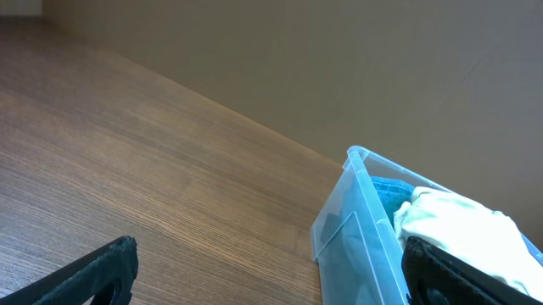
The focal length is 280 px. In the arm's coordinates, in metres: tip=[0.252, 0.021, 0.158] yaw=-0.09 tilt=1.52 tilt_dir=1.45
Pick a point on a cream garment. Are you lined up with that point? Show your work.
Cream garment: at (472, 231)
Going straight down, the gripper lands: below the image
Gap right in the image ≈ 0.258 m
Gap up in the image ≈ 0.149 m
Image right, in the arm's axes = (cos(yaw), sin(yaw)) = (cos(-0.09), sin(-0.09)) = (0.996, -0.090)
Image up, in the arm's axes = (-sin(yaw), cos(yaw)) = (0.090, 0.996)
Move = gap right × image right + gap up × image up = 0.258 × (0.996, -0.090) + 0.149 × (0.090, 0.996) = (0.270, 0.125) m
Goal = tip + move = (0.252, 0.021) + (0.270, 0.125) = (0.522, 0.146) m
Distance to move = √(0.270² + 0.125²) = 0.298 m
Lined up (within 0.02 m)? 0.298 ≥ 0.02, so no
